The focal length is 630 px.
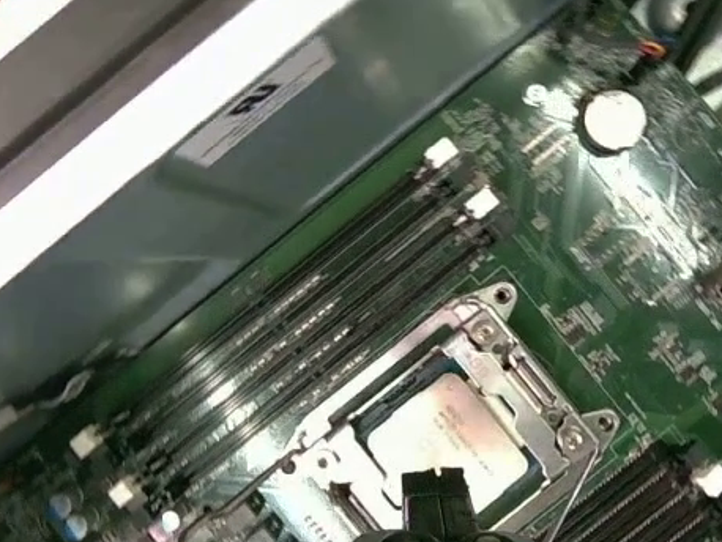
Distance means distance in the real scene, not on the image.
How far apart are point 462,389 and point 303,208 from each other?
80 millimetres

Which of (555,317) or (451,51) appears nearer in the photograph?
(451,51)

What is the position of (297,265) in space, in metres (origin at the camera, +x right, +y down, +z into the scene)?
(-0.021, -0.002, 0.215)

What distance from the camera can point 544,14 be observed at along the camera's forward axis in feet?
0.657

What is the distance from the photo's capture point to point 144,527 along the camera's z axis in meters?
0.223

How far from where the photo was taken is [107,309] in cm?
15.7

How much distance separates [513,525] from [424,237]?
0.333ft

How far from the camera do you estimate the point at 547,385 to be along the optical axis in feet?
0.675

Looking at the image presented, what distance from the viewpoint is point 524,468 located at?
8.06 inches

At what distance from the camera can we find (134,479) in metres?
0.208

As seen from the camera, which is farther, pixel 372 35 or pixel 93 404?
pixel 93 404

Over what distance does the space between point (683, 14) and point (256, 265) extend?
17.9 centimetres

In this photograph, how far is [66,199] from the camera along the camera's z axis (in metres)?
0.068

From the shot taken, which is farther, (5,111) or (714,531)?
(714,531)

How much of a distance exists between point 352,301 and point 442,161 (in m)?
0.056

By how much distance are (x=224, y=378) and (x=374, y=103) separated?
4.42 inches

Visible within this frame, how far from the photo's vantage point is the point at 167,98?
66mm

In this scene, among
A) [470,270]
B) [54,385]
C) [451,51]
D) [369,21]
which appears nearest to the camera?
[369,21]

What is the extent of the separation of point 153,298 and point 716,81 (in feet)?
0.680

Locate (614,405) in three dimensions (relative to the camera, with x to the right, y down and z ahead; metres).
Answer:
(0.086, 0.046, 0.209)

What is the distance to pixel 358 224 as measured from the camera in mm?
212

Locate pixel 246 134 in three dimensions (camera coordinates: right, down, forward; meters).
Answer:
(-0.021, -0.025, 0.114)

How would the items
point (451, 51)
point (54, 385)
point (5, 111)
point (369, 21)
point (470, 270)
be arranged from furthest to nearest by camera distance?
point (470, 270), point (54, 385), point (451, 51), point (369, 21), point (5, 111)
